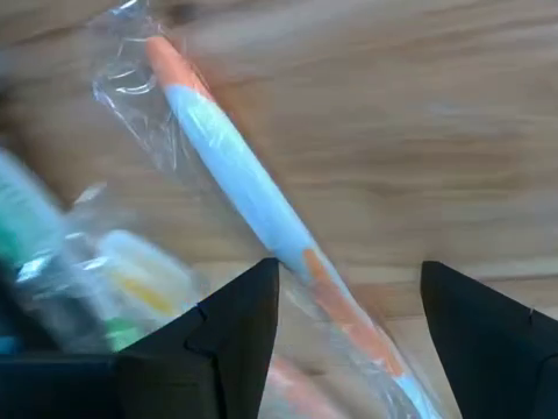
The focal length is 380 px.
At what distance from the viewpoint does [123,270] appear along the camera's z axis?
0.370 feet

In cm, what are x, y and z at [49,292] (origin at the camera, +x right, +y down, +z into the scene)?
(-6.8, 2.5, 11.8)

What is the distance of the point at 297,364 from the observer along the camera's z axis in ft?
0.427

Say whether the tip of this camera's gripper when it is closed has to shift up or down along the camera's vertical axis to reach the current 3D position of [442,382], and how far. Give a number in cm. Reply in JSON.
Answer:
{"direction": "down", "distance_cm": 4.0}

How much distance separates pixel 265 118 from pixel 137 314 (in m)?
0.076

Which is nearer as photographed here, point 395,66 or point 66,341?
point 395,66

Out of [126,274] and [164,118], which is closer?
[164,118]

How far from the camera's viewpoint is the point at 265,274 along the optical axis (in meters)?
0.091

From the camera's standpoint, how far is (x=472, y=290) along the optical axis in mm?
78

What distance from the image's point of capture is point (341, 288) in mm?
109

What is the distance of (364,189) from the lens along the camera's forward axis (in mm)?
92

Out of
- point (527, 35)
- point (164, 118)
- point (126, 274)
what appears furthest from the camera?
point (126, 274)

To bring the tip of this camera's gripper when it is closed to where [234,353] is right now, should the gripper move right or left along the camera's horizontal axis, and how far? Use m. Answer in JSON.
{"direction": "left", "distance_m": 0.028}

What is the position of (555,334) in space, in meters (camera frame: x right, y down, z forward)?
(0.046, 0.021, 0.059)

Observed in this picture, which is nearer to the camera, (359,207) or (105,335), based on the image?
(359,207)

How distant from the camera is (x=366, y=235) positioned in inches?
3.92

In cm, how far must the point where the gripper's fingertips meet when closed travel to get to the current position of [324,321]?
1.9

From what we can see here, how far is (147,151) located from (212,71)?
0.093ft

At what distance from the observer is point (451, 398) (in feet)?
0.418

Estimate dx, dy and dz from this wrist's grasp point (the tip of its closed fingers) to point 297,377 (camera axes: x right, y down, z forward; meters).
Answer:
(-0.014, 0.040, 0.025)

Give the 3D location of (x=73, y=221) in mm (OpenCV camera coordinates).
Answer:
(-58, 3, 112)

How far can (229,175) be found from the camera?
94mm

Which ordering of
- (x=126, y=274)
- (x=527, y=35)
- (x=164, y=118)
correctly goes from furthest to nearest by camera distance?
1. (x=126, y=274)
2. (x=164, y=118)
3. (x=527, y=35)

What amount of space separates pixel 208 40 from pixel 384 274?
0.244 feet

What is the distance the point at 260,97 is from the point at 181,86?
0.69 inches

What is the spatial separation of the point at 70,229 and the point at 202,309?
0.198 feet
